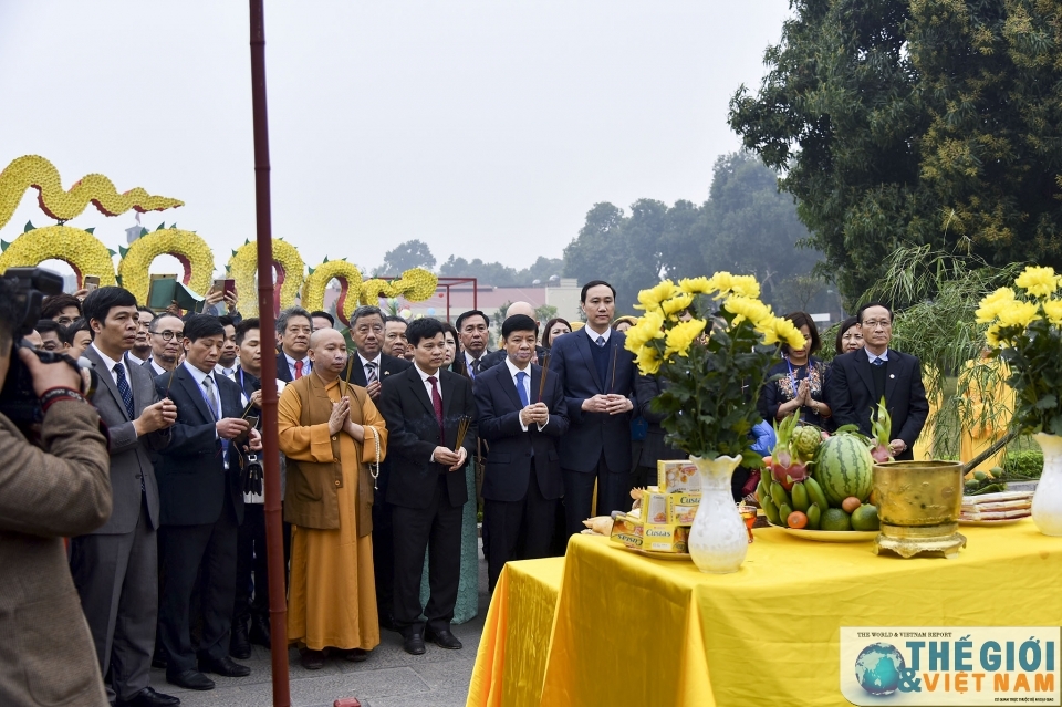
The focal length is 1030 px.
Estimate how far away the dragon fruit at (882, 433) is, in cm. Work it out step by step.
Opposite edges: (880, 397), (885, 462)
True size ~ 21.1 cm
Size in the image = sqrt((885 - 880)**2 + (462 - 397)**2) = 65 px
Distance from the camera = focal length * true size / size in the image = 1030 * 21.1 / 65 = 334.4 cm
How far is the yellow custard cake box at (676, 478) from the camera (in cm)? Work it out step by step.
Opposite edges: (657, 476), (700, 476)
True size ~ 12.1 cm
Size in the image = 700 - 657 = 43 px
Distance from the camera = focal length * true size / size in the image = 1030 * 12.1 / 43 = 289.8 cm
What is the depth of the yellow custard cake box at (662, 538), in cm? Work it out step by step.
Opposite edges: (642, 537), (687, 540)
True size ~ 12.3 cm
Size in the image = sqrt((687 - 642)**2 + (540 - 537)**2) = 45 px
Distance from the camera = focal length * true size / size in the image = 1030 * 12.3 / 45 = 281.5 cm
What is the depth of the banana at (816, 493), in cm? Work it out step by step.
Opposite edges: (808, 477), (823, 510)
True size ~ 11.1 cm
Size in the image = sqrt((823 - 808)**2 + (510 - 477)**2) = 36 px
Distance from the camera = focal length * true size / size in the image = 1030 * 11.1 / 36 = 317.6 cm
